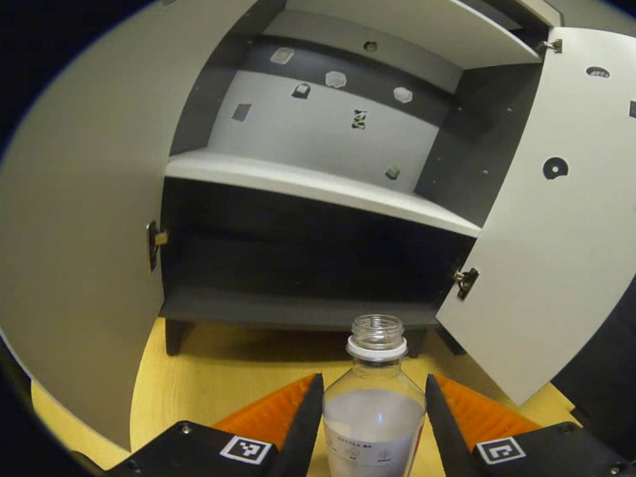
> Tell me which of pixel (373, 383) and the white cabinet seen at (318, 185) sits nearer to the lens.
pixel (373, 383)
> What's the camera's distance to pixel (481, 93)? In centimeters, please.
41.4 centimeters
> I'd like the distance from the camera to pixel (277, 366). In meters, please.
0.374 meters
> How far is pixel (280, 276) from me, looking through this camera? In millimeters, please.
416 millimeters
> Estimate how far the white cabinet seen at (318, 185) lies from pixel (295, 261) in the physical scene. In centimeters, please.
20.8 centimeters
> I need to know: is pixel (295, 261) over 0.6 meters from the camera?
no
